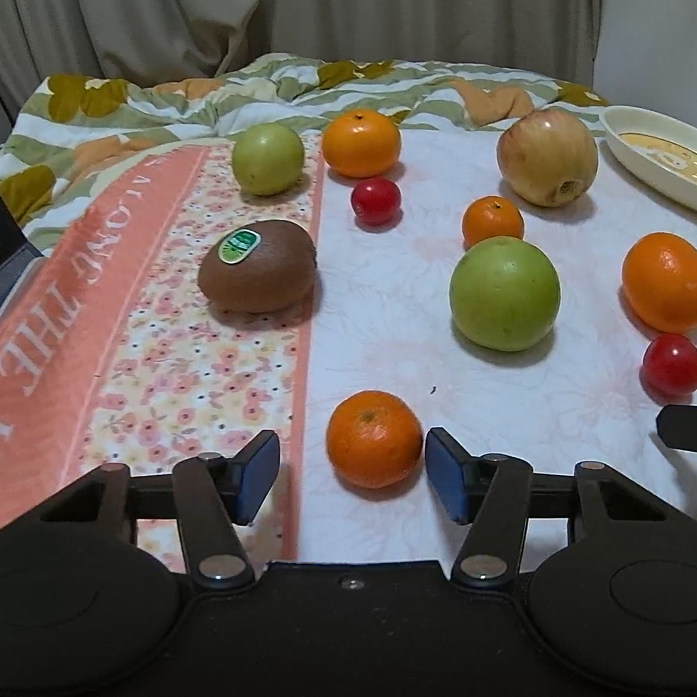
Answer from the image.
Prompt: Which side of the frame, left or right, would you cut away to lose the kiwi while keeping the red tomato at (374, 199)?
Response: left

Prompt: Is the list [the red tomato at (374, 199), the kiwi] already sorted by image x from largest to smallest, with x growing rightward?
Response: yes

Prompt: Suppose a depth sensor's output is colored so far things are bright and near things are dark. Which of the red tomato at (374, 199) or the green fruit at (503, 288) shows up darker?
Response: the green fruit

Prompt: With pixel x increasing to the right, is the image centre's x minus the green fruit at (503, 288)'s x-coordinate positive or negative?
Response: negative

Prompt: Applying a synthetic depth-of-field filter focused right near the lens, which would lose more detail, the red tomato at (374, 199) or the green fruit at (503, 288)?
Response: the red tomato

